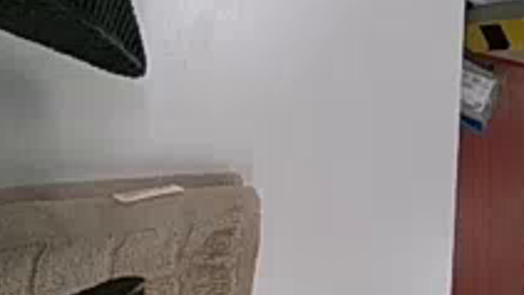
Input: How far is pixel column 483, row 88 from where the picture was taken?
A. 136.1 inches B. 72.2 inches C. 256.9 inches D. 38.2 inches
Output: B
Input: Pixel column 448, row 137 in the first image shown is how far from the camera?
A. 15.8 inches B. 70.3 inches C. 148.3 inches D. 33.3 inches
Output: A
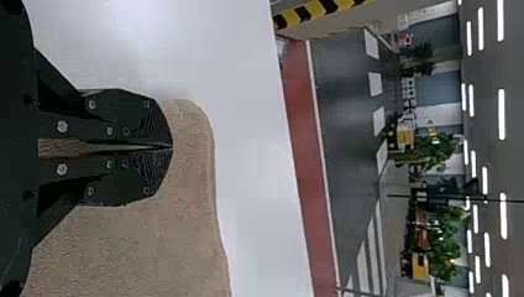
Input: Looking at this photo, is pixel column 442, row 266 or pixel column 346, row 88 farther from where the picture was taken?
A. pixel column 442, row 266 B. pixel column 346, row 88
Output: A
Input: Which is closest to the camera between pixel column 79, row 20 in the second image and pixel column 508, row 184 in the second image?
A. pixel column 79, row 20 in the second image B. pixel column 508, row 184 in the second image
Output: A
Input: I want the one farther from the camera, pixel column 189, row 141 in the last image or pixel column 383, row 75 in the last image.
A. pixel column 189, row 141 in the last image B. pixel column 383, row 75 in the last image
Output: B
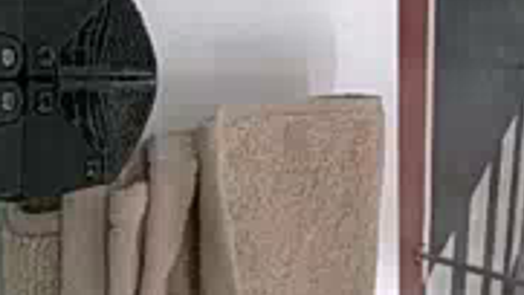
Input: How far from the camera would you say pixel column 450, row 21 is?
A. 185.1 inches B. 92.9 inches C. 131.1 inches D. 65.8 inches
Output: C
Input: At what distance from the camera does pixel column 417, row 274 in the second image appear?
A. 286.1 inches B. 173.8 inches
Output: A
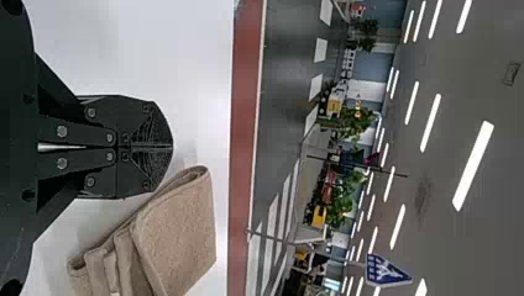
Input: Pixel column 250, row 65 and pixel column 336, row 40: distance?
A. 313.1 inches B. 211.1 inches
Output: A
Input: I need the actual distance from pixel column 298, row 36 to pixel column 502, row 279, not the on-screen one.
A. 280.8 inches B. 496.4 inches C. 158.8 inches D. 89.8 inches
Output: C
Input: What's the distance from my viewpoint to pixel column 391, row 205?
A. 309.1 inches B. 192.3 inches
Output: A
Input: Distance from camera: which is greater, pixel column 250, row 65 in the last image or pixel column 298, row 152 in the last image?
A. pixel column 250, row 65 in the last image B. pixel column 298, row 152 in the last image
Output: B
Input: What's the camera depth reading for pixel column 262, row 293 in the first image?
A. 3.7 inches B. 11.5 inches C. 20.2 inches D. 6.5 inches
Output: B
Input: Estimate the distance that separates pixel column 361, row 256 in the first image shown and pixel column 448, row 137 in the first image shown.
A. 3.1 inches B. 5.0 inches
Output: B
